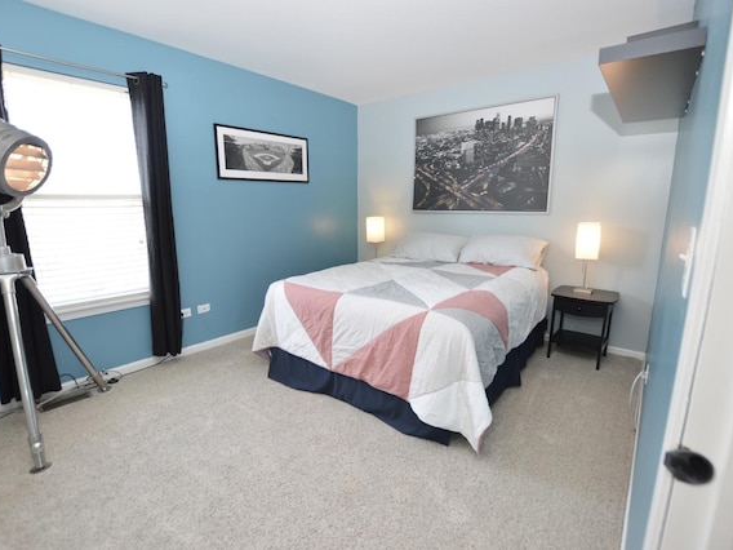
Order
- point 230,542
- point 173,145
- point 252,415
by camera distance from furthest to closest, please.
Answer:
point 173,145 > point 252,415 > point 230,542

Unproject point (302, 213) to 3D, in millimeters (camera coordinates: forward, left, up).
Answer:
(3983, 716, 680)

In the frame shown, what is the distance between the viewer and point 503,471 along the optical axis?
1790mm

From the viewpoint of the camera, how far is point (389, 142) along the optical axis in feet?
14.1

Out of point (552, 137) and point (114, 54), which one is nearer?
point (114, 54)

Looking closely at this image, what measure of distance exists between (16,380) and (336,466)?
210cm

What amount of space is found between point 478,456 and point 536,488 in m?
0.29

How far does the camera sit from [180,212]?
9.74 ft

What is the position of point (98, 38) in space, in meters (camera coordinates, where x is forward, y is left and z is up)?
(2.41, 1.84, 1.62)

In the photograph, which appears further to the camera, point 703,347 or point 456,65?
point 456,65

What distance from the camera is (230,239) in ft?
11.0

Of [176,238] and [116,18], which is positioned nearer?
[116,18]

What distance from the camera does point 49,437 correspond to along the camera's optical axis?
1994 millimetres

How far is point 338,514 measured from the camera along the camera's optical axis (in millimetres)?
1537

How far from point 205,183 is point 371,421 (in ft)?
7.88

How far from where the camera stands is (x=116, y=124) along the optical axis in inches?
103

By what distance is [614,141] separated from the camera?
9.97 ft

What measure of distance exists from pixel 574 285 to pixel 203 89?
12.1 feet

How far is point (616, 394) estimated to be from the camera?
2.53 m

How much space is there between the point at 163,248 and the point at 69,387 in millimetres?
1171

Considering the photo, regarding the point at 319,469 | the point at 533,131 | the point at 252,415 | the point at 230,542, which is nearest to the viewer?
the point at 230,542

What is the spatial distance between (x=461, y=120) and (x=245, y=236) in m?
2.47

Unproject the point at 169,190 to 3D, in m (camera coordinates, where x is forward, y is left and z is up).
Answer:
(2.78, 1.55, 0.66)
